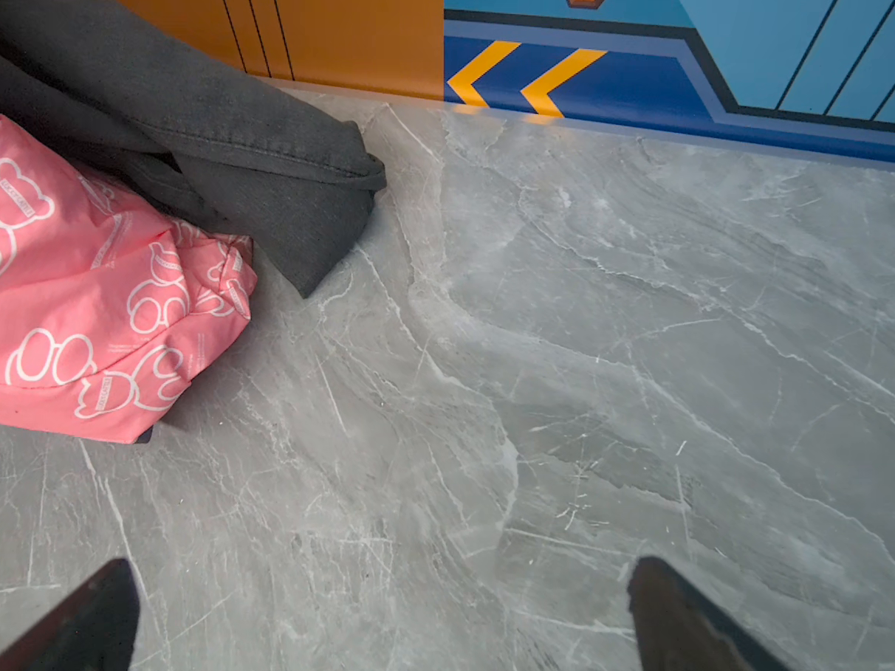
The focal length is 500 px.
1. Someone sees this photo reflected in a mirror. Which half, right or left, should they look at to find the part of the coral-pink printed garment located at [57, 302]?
right
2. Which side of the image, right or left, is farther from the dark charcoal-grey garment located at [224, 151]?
right
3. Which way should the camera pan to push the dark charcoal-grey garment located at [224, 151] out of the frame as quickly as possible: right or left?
right
